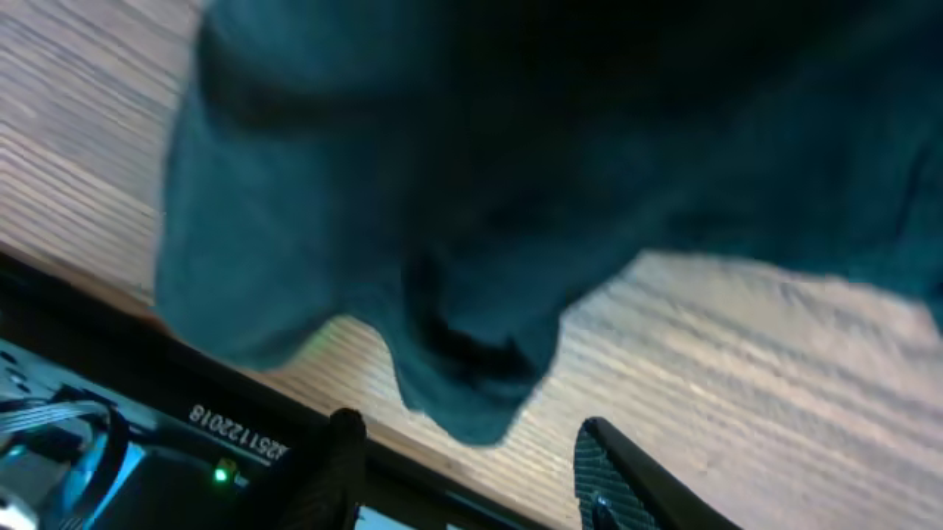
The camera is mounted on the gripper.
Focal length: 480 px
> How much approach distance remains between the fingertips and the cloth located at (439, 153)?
7 mm
